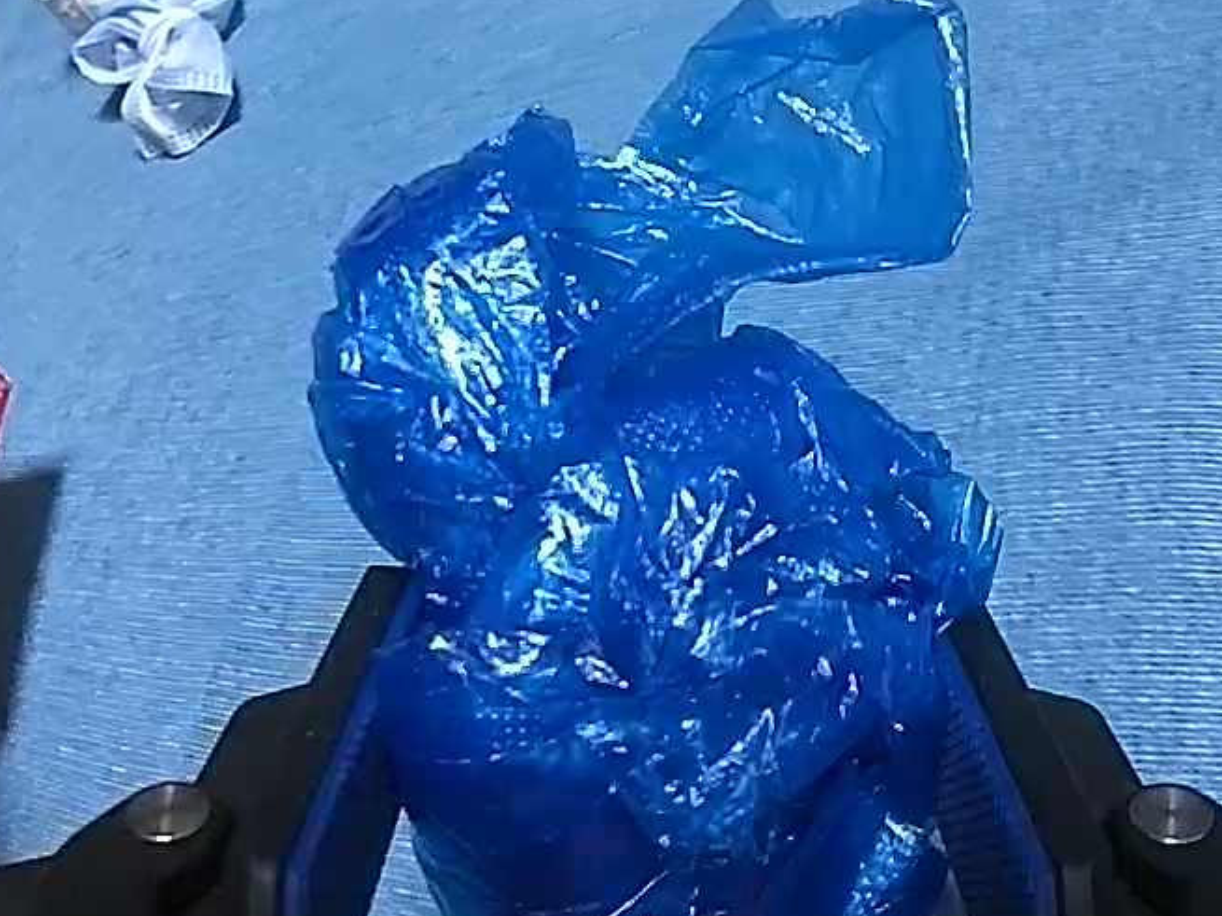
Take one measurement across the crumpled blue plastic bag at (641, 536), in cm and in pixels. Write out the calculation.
Physical size ≈ 5.9 cm
Edges: (397, 562), (989, 501)
Size in the image = √((989 - 397)² + (562 - 501)²) = 595 px
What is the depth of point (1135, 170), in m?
0.206
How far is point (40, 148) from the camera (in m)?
0.400
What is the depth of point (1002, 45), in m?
0.240
